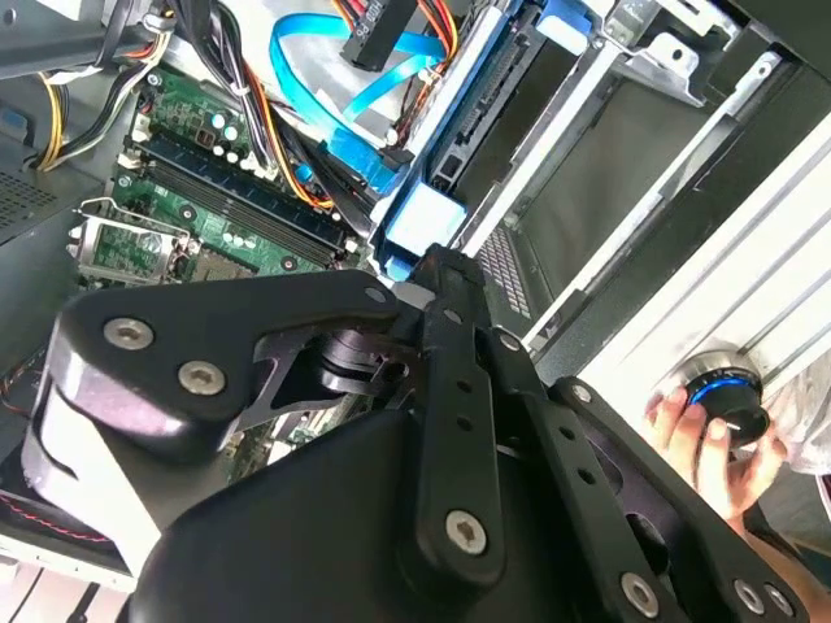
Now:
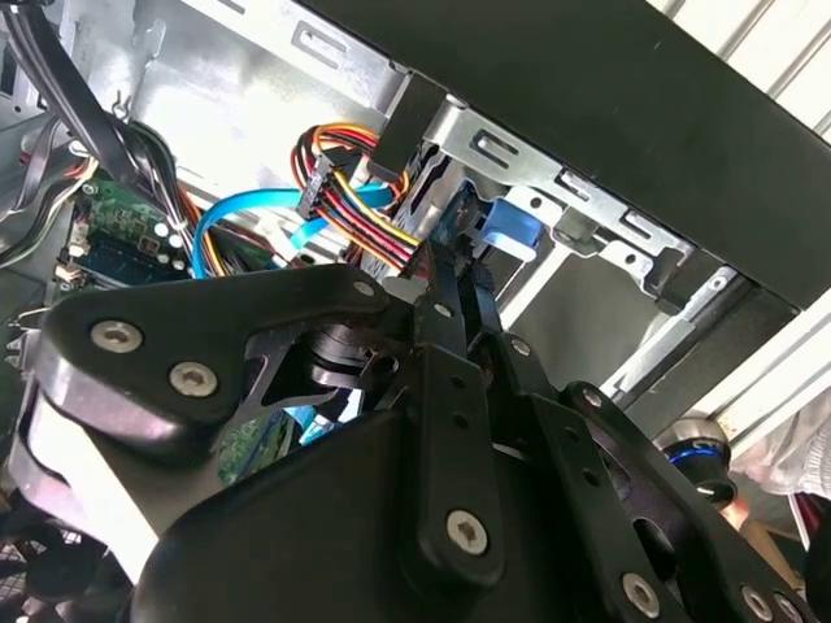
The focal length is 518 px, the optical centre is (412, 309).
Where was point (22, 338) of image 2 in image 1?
[83, 226]
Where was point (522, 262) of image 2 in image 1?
[575, 60]
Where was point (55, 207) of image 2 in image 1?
[121, 97]
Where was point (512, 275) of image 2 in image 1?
[563, 80]
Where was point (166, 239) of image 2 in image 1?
[222, 131]
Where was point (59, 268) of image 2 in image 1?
[121, 157]
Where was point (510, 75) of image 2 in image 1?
out of view
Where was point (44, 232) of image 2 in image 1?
[108, 125]
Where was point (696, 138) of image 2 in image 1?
out of view
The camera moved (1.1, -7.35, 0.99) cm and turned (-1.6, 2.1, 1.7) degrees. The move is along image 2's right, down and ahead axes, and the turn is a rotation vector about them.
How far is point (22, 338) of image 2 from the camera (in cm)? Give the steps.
Match in image 1: (83, 226)
Lens distortion: small
With the camera's turn undone = (83, 226) rotated by (1.6, -2.1, -1.7) degrees = (51, 219)
Disparity in y = 219 - 338 = -119 px
Pixels from centre = 219 - 309 = -90 px
Depth = (focal length * move down - pixels from centre * move ahead) / disparity = (518 * (-7.35) - (-90) * 0.99) / (-119) = (-3807.3 - (-89.1)) / (-119) = -3718.2 / (-119) = 31.2 cm
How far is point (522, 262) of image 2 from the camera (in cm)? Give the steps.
Match in image 1: (575, 60)
Lens distortion: small
With the camera's turn undone = (575, 60) rotated by (1.6, -2.1, -1.7) degrees = (549, 40)
Disparity in y = 40 - 262 = -222 px
Pixels from centre = 40 - 309 = -269 px
Depth = (focal length * move down - pixels from centre * move ahead) / disparity = (518 * (-7.35) - (-269) * 0.99) / (-222) = (-3807.3 - (-266.31)) / (-222) = -3540.99 / (-222) = 16.0 cm
